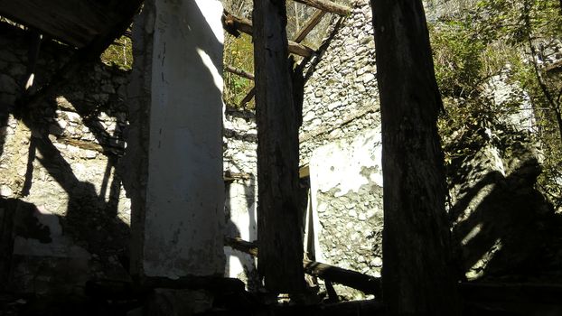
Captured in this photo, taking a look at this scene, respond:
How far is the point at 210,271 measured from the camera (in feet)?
12.0

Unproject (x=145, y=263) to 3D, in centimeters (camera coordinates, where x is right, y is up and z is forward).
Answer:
(-96, -75, 328)

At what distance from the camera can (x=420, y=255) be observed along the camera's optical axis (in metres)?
2.01

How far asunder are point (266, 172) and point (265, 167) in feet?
0.15

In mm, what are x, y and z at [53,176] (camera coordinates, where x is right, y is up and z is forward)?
(-3172, -259, 6434)

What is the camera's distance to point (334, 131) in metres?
8.12

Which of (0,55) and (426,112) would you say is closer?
(426,112)

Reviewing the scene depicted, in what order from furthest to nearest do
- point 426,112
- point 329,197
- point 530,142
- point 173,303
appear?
point 329,197
point 530,142
point 173,303
point 426,112

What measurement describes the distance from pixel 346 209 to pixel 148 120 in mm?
4567

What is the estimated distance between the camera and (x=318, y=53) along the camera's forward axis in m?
8.66

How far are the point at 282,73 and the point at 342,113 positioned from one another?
453 centimetres

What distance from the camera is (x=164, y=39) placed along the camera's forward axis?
3900mm

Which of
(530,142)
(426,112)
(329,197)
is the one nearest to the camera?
(426,112)

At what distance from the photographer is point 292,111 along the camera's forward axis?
3574mm

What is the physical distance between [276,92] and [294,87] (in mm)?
655

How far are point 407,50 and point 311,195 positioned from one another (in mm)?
6130

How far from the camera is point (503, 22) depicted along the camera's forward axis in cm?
611

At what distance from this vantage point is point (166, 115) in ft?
12.1

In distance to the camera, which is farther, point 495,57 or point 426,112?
point 495,57

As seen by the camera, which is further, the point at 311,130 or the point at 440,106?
the point at 311,130

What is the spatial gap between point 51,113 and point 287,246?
16.3 ft

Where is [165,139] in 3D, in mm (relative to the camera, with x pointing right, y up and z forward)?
(-911, 147, 3646)

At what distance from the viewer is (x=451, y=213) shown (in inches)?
239
